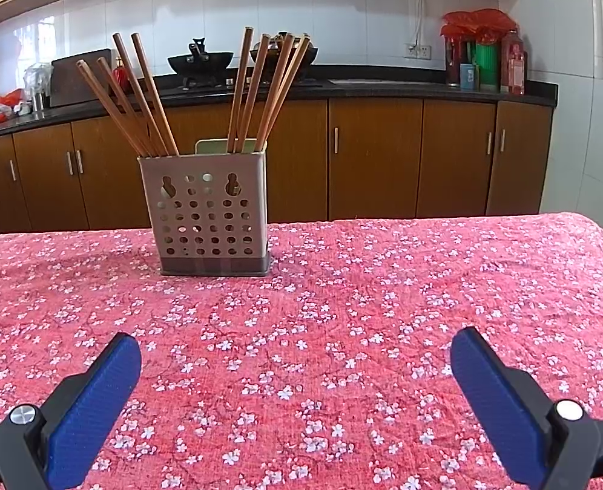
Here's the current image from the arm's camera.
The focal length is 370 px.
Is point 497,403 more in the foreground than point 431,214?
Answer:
yes
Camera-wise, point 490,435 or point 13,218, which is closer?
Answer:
point 490,435
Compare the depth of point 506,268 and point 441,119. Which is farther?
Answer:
point 441,119
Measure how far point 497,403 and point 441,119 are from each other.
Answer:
166 cm
